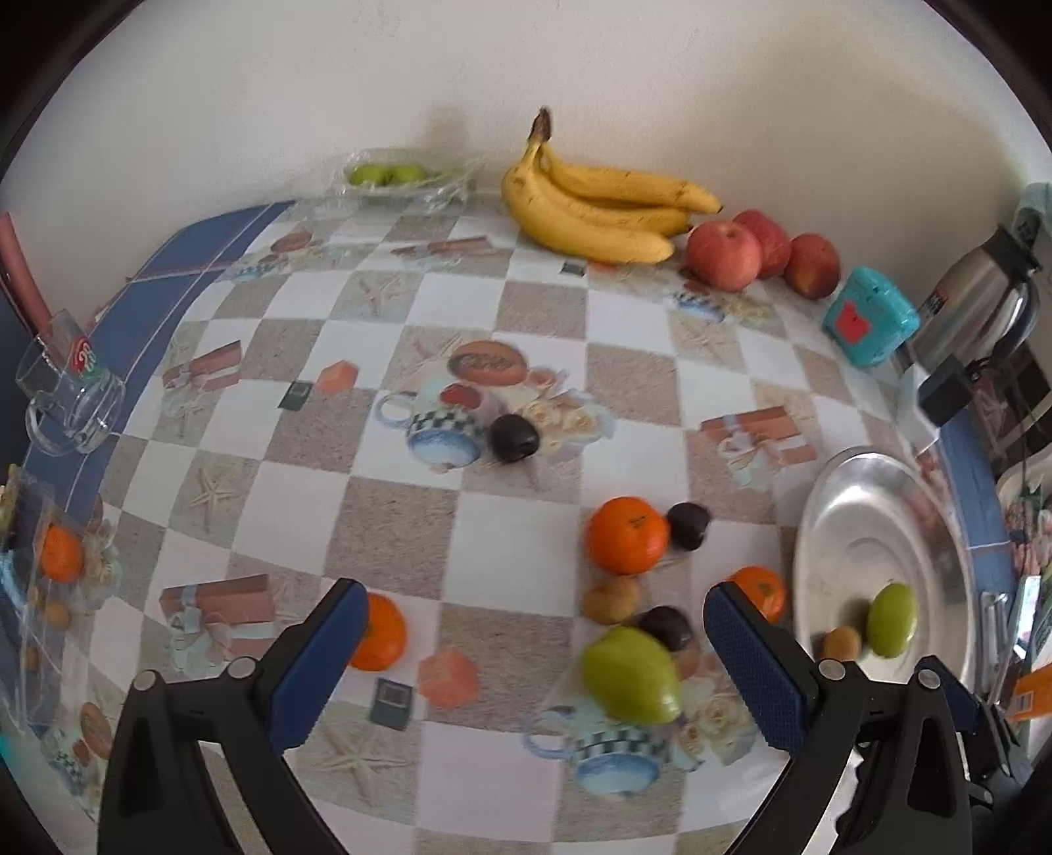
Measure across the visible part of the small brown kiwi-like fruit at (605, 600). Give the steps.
Actual span ≈ 2.9 cm
Edges: (581, 600), (642, 600)
Span in pixels = 642 - 581 = 61 px
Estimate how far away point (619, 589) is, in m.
0.178
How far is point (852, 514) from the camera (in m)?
0.228
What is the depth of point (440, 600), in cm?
18.8
